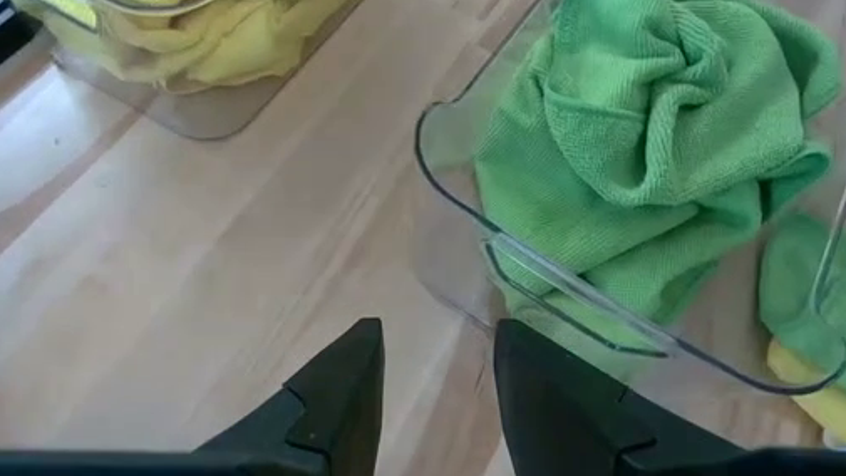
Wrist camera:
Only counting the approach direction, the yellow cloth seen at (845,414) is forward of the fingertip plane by thirteen centimetres.
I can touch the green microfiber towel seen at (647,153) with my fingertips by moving eleven centimetres to the right, one centimetre up and fifteen centimetres forward.
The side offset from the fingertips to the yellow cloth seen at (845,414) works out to twenty-one centimetres to the right.
